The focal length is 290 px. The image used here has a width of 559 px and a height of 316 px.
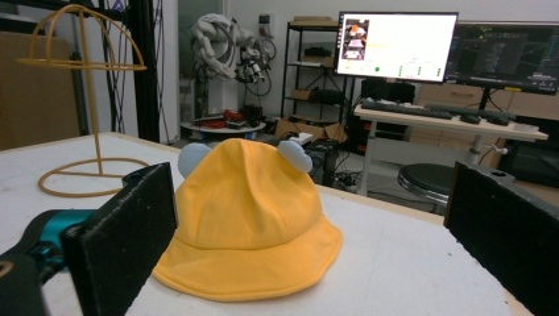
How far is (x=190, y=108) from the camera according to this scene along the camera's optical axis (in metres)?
3.10

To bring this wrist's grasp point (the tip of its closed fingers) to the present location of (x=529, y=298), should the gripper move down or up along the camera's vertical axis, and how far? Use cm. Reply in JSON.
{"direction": "down", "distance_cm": 2.7}

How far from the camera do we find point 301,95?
10.682 feet

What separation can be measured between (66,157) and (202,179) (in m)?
0.41

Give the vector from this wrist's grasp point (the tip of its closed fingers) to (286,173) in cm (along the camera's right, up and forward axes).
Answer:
(0.0, -1.1, 21.1)

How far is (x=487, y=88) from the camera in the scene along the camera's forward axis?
160.9 cm

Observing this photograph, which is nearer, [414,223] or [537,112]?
[414,223]

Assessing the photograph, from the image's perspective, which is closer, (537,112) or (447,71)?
(447,71)

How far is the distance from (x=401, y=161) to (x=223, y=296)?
180.5 cm

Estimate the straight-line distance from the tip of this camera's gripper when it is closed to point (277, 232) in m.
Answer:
0.17

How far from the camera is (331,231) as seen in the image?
0.34 m

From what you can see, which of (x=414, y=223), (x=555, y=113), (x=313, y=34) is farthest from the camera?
(x=313, y=34)

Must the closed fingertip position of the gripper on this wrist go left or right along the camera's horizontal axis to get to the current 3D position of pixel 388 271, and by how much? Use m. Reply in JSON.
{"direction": "right", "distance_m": 0.108}

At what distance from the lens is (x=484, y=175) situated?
7.9 cm

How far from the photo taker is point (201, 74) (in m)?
3.21

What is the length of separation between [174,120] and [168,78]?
14.58 inches

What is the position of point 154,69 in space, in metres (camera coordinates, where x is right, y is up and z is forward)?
(-0.621, 0.442, 1.426)

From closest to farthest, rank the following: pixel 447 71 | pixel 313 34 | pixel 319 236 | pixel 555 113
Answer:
pixel 319 236 < pixel 447 71 < pixel 555 113 < pixel 313 34

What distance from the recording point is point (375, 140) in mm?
1829

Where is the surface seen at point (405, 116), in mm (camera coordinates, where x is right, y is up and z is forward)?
(614, 200, 1392)

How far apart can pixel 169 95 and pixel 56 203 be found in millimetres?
2191

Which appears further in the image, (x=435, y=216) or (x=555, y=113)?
(x=555, y=113)

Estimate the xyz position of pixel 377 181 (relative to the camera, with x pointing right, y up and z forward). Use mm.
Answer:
(801, -192, 2333)

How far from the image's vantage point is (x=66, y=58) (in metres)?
1.76

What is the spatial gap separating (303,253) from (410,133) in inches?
91.47

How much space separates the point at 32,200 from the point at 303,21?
3.10 meters

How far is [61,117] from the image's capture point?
1814 millimetres
